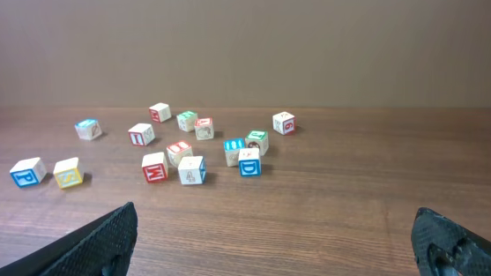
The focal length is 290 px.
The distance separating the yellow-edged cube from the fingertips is 448 millimeters.
